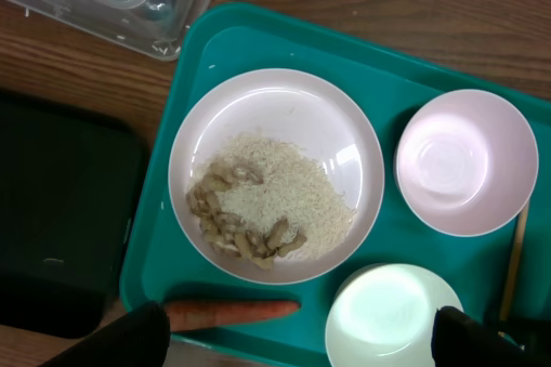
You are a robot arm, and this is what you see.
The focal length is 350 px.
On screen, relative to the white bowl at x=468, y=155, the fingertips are lower.
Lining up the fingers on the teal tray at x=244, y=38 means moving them 0.051 metres left and 0.061 metres up.
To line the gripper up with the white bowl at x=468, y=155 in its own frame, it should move 0.154 metres right and 0.037 metres down.
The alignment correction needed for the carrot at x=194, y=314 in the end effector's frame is 0.092 metres left and 0.151 metres down.
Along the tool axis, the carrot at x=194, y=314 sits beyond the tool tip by 0.154 metres.
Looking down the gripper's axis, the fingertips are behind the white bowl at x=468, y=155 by 0.239 metres.
